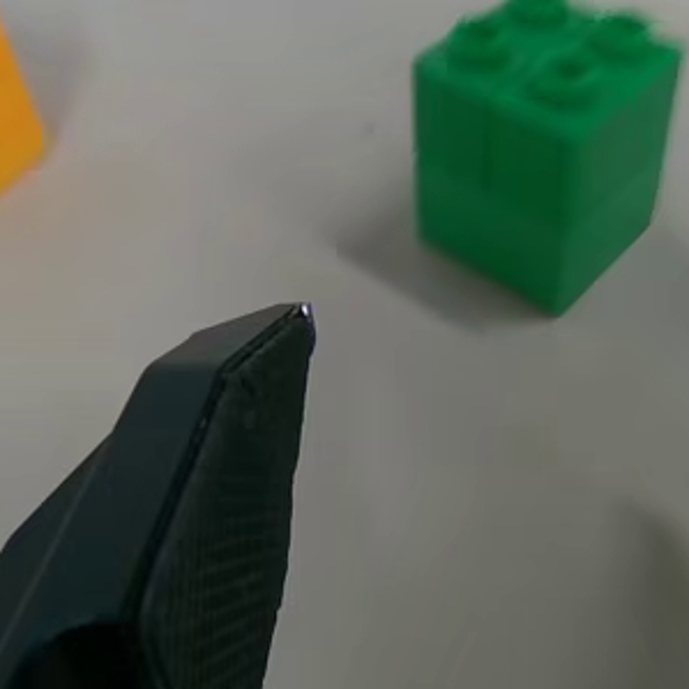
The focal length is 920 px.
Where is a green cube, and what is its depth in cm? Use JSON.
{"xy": [542, 107], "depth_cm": 12.7}
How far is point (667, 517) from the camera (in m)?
0.121
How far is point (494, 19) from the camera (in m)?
0.135
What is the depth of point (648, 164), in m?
0.147
